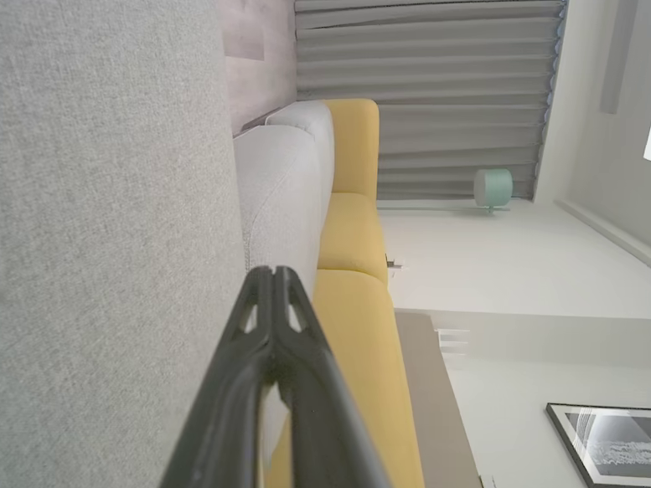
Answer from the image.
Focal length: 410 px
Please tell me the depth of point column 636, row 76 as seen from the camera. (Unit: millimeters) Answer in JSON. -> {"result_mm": 2922}
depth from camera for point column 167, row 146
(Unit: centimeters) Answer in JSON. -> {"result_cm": 22.5}
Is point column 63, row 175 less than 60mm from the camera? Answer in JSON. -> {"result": false}
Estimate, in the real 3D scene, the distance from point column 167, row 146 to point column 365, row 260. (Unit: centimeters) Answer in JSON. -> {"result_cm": 166.9}
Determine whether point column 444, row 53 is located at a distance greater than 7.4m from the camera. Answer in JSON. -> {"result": false}
